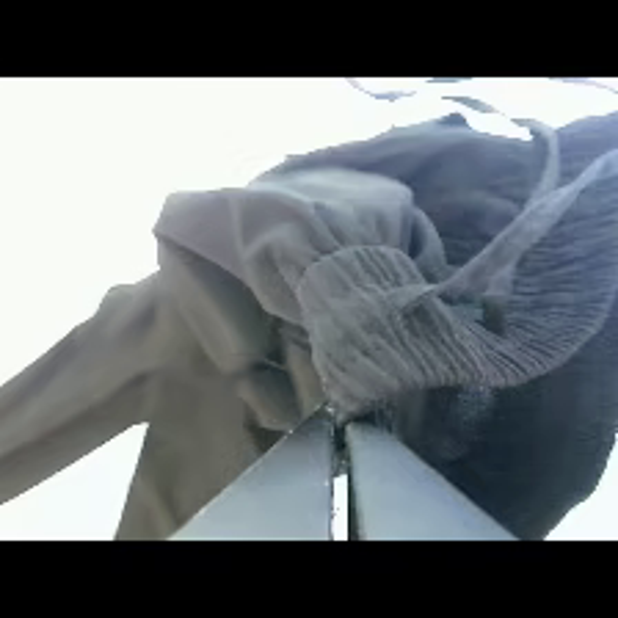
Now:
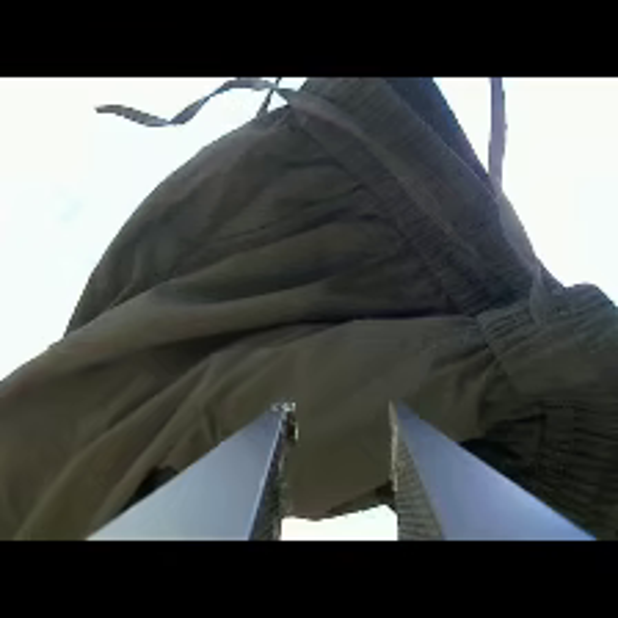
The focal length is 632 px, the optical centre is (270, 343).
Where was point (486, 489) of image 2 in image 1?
on the gripper
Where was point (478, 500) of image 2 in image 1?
on the gripper
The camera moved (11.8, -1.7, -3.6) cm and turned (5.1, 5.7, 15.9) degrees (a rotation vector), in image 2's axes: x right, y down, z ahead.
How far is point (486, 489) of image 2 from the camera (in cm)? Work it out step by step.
Match in image 1: it moves with the camera, so can't triangulate
Depth ≈ 11.4 cm
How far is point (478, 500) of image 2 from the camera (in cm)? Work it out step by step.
Match in image 1: it moves with the camera, so can't triangulate
Depth ≈ 11.0 cm
